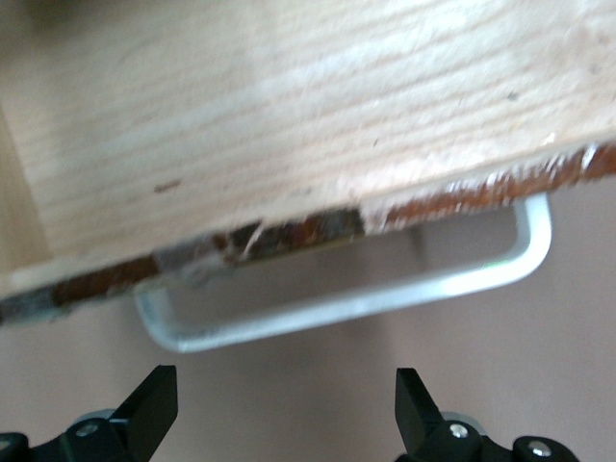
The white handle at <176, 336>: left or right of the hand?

left

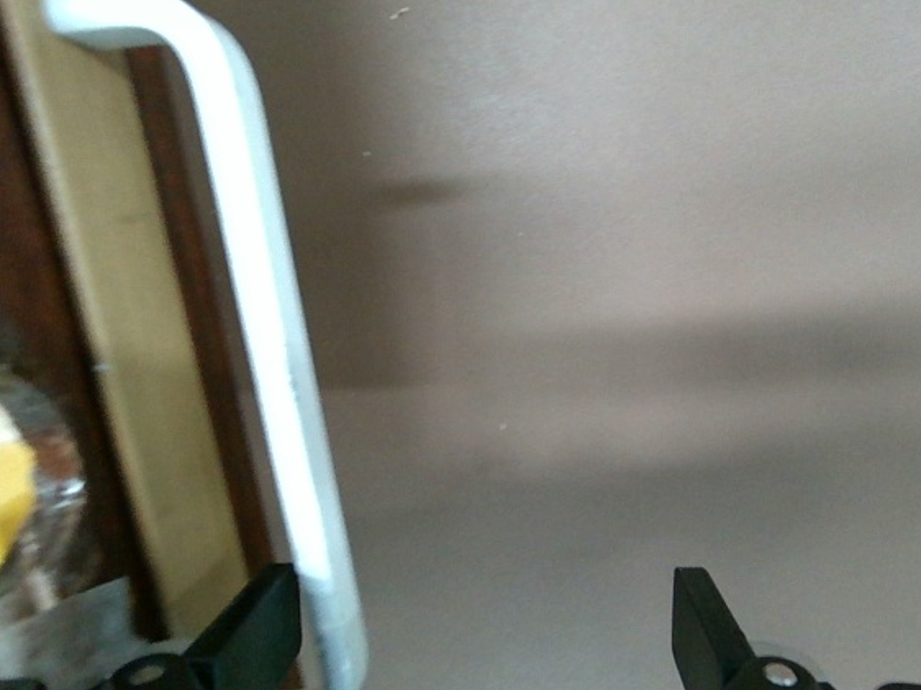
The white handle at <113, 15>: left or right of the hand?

left

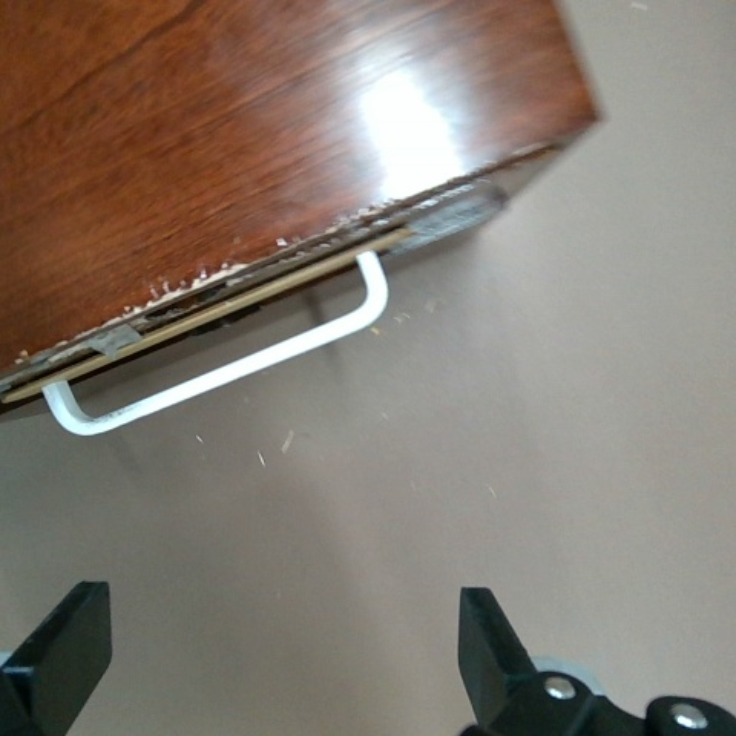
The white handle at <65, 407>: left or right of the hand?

left

